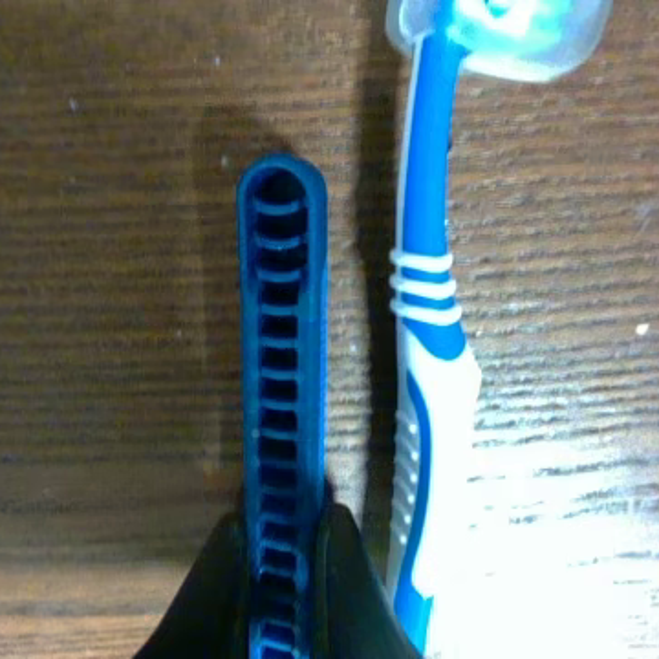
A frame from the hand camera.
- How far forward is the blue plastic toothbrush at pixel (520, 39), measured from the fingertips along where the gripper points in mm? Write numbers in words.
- Twelve millimetres
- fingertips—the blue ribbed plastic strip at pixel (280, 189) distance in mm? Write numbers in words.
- Fifty-six millimetres
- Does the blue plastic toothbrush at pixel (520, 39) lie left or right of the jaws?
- Right
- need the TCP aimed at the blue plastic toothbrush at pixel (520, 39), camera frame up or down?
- Up
